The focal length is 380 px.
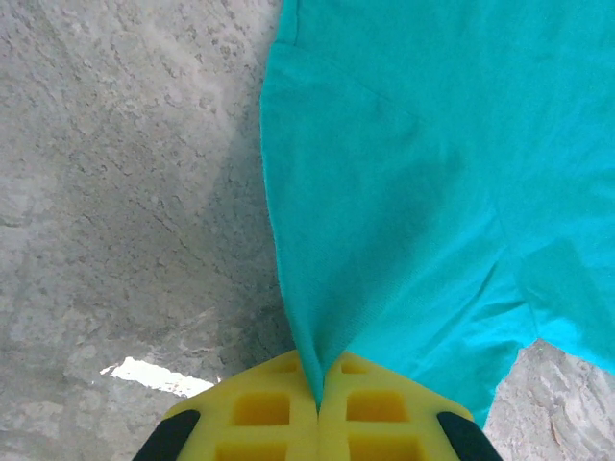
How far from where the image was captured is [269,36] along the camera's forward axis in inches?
4.36

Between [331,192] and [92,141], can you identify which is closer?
[92,141]

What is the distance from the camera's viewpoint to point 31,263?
0.312 ft

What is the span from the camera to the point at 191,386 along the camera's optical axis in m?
0.120

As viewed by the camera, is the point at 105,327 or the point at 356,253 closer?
the point at 105,327

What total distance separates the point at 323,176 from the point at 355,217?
19 mm

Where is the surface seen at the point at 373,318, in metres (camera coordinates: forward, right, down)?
(0.125, 0.020, 0.029)

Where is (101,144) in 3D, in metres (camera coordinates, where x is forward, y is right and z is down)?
(0.097, -0.055, -0.023)

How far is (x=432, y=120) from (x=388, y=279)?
0.063 metres

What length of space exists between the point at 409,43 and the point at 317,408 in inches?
4.83

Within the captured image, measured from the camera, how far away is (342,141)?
0.128 meters

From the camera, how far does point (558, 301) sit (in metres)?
0.184

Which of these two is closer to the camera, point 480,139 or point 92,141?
point 92,141

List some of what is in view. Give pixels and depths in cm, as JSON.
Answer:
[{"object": "teal cloth", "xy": [413, 192], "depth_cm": 14.2}]

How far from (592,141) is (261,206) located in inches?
6.66

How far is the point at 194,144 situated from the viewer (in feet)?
0.352

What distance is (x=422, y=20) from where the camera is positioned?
132 millimetres

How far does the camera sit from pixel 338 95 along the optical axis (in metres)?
0.124
